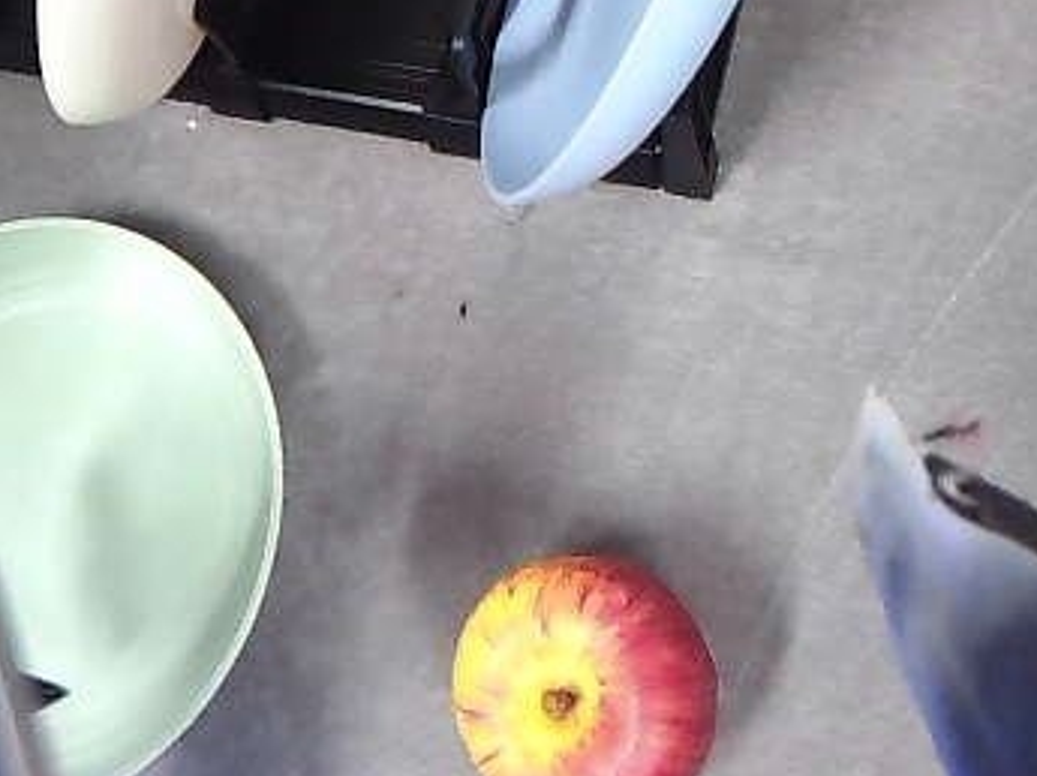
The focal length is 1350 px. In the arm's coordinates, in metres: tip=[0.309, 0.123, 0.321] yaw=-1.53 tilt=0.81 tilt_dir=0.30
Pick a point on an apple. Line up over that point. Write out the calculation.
Apple: pixel (581, 669)
Spot straight below the gripper: (638, 667)
Offset right in the picture ≈ -0.015 m
Offset up in the picture ≈ 0.000 m
Picture right, in the arm's axes = (cos(yaw), sin(yaw)) = (cos(-1.53), sin(-1.53)) = (0.041, -0.999)
Picture up, in the arm's axes = (-sin(yaw), cos(yaw)) = (0.999, 0.041)
Move = offset right × picture right + offset up × picture up = -0.015 × (0.041, -0.999) + 0.000 × (0.999, 0.041) = (-0.001, 0.015) m
New position = tip + move = (0.309, 0.123) + (-0.001, 0.015) = (0.308, 0.138) m
Length of the move = √((-0.001)² + 0.015²) = 0.015 m
Lined up already (within 0.02 m)? 0.015 < 0.02, so yes
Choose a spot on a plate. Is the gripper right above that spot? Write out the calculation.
Plate: pixel (82, 398)
Spot straight below the gripper: (638, 667)
Offset right in the picture ≈ -0.196 m
Offset up in the picture ≈ 0.097 m
Picture right, in the arm's axes = (cos(yaw), sin(yaw)) = (cos(-1.53), sin(-1.53)) = (0.041, -0.999)
Picture up, in the arm's axes = (-sin(yaw), cos(yaw)) = (0.999, 0.041)
Move = offset right × picture right + offset up × picture up = -0.196 × (0.041, -0.999) + 0.097 × (0.999, 0.041) = (0.089, 0.200) m
New position = tip + move = (0.309, 0.123) + (0.089, 0.200) = (0.398, 0.323) m
Length of the move = √(0.089² + 0.200²) = 0.219 m
Lined up (within 0.02 m)? 0.219 ≥ 0.02, so no
